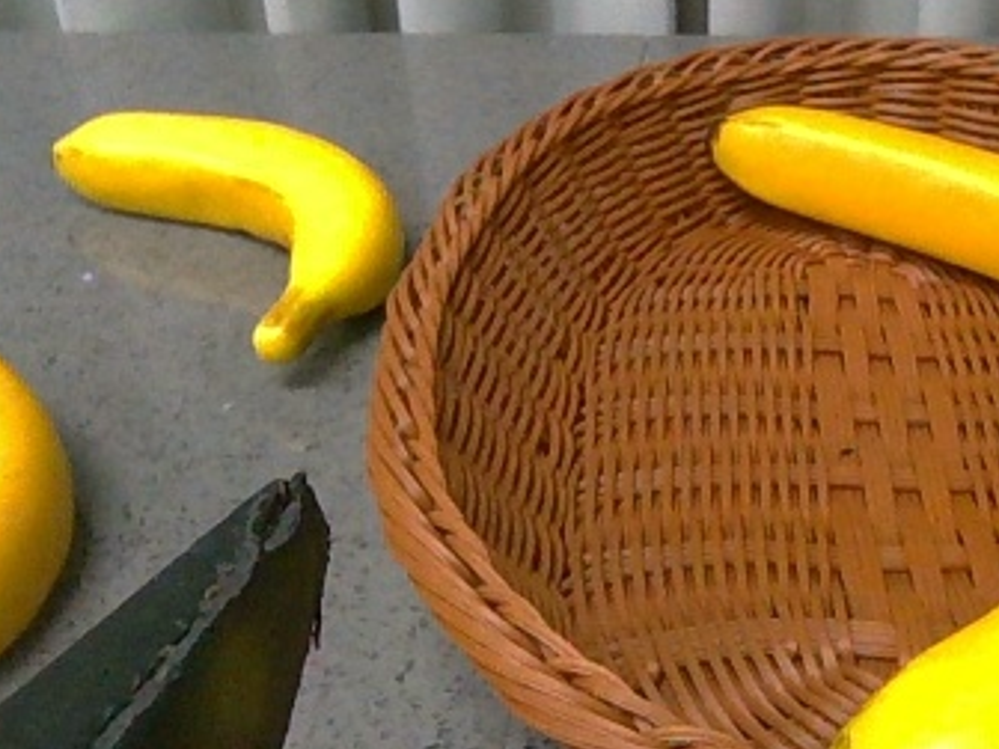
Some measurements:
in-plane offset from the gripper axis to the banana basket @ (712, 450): Right: 0.003m and down: 0.146m.
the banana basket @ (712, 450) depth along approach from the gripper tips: 0.182m.
